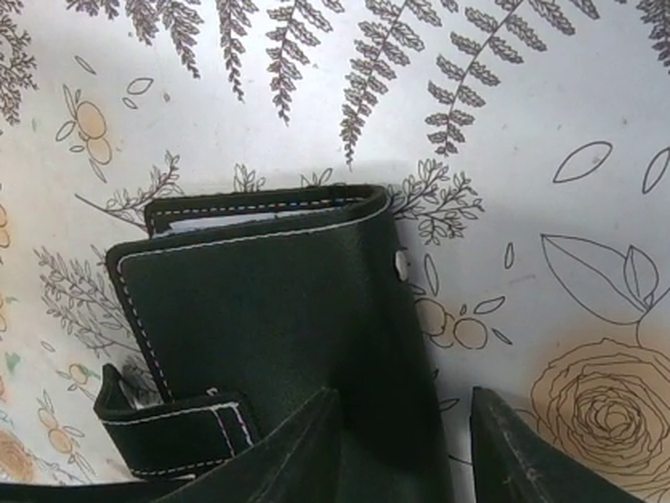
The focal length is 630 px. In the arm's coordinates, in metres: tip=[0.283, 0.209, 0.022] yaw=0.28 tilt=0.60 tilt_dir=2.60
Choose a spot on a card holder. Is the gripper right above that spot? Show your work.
Card holder: pixel (262, 298)
Going straight down, the gripper lands at: (404, 403)
Gap right in the image ≈ -0.032 m
Gap up in the image ≈ 0.025 m
Image right, in the arm's axes = (cos(yaw), sin(yaw)) = (cos(0.28), sin(0.28)) = (0.961, 0.276)
Image up, in the arm's axes = (-sin(yaw), cos(yaw)) = (-0.276, 0.961)
Move = gap right * image right + gap up * image up = -0.032 * (0.961, 0.276) + 0.025 * (-0.276, 0.961) = (-0.038, 0.015) m
Target = tip + move = (0.283, 0.209) + (-0.038, 0.015) = (0.245, 0.224) m
Distance to move = sqrt((-0.038)^2 + 0.015^2) = 0.041 m
Lined up (within 0.02 m)? 0.041 >= 0.02, so no
